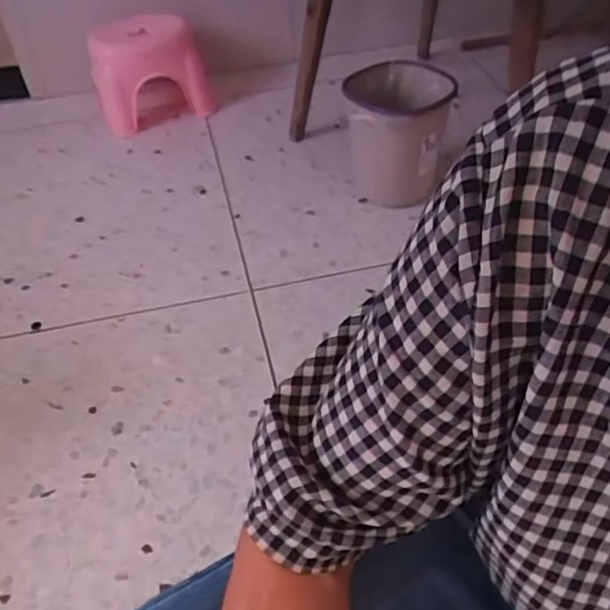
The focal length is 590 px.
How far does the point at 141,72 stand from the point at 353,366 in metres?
1.613

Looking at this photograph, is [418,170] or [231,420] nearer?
[231,420]

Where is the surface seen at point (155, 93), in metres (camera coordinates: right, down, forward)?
(-0.436, -0.616, 1.735)

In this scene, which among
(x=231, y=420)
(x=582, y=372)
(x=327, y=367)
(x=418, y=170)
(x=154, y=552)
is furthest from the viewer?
(x=418, y=170)

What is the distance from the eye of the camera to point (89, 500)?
36.33 inches

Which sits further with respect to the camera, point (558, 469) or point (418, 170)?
point (418, 170)

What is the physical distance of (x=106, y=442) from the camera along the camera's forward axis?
0.998 metres

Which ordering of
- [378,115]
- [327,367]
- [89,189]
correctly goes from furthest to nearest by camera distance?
[89,189] → [378,115] → [327,367]

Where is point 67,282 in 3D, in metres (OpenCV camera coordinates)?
(-0.514, -0.048, 1.283)

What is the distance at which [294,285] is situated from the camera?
1243 mm

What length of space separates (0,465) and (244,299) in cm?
53.0

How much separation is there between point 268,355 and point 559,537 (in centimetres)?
84.5

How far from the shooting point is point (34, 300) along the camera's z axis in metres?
1.252

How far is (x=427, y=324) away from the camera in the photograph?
265 mm

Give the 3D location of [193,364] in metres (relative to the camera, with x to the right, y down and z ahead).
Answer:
(-0.207, 0.112, 1.109)

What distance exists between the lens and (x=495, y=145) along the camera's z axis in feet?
0.790

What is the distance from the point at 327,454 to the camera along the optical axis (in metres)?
0.317

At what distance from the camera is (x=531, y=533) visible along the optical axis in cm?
28.7

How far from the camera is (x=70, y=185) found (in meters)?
1.575

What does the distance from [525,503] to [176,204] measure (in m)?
1.299

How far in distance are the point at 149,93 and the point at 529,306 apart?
5.566 feet

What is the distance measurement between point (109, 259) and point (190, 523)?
67.3 cm

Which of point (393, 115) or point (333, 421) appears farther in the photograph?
point (393, 115)
